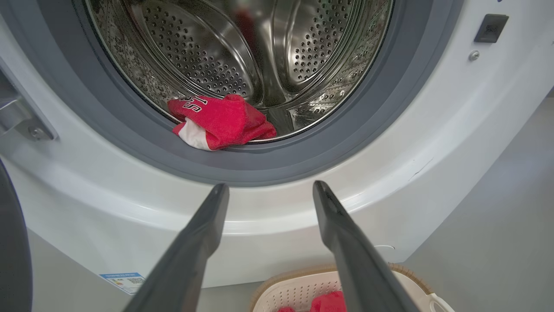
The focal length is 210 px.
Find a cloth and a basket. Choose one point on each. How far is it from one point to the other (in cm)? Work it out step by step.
Cloth: at (222, 124), depth ≈ 25.4 cm
Basket: at (291, 288), depth ≈ 33.8 cm
Gap in the image plane ≈ 26.9 cm
Depth gap = 33.8 - 25.4 = 8.4 cm
Total distance = √(gap in the image plane² + depth gap²) = √(26.9² + 8.4²) = 28.2 cm
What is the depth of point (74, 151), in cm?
18.9
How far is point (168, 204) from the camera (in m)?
0.252
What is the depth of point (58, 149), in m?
0.185
